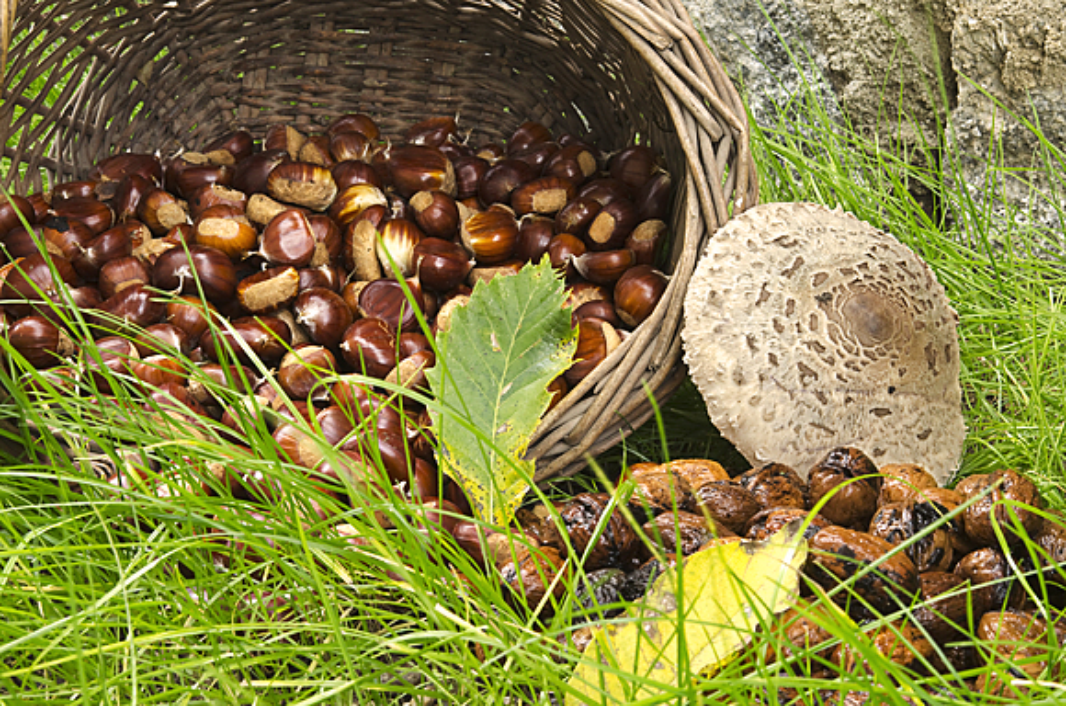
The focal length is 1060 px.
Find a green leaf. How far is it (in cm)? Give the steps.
Pixel: (498, 383)
Opposite edges: (475, 512), (526, 265)
Apparent size = sqrt((526 - 475)^2 + (512 - 265)^2) = 252 px
Physical size: about 8.1 cm
Depth = focal length * physical size / apparent size = 1060 * 8.1 / 252 = 34.1 cm
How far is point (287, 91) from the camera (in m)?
0.54
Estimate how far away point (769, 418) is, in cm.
38.4
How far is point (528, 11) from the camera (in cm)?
49.4
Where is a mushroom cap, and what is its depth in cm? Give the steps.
Pixel: (822, 341)
Opposite edges: (704, 256), (962, 444)
Apparent size = sqrt((962 - 704)^2 + (444 - 256)^2) = 319 px
Physical size: about 11.8 cm
Depth = focal length * physical size / apparent size = 1060 * 11.8 / 319 = 39.2 cm
